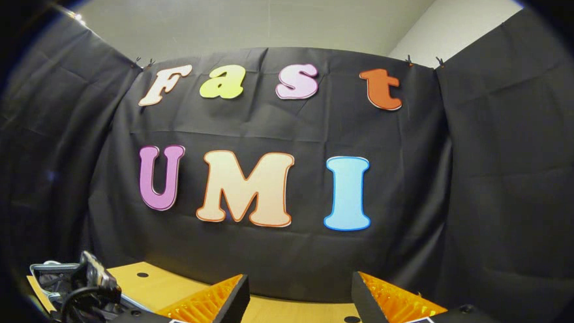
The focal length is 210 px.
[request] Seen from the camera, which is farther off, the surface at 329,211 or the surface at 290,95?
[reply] In this photo, of the surface at 329,211 and the surface at 290,95, the more distant one is the surface at 290,95.
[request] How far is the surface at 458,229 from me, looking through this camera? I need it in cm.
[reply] The surface at 458,229 appears at a camera distance of 57.9 cm.
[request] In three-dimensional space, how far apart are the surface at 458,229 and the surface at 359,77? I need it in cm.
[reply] distance from the surface at 458,229 to the surface at 359,77 is roughly 86.6 cm
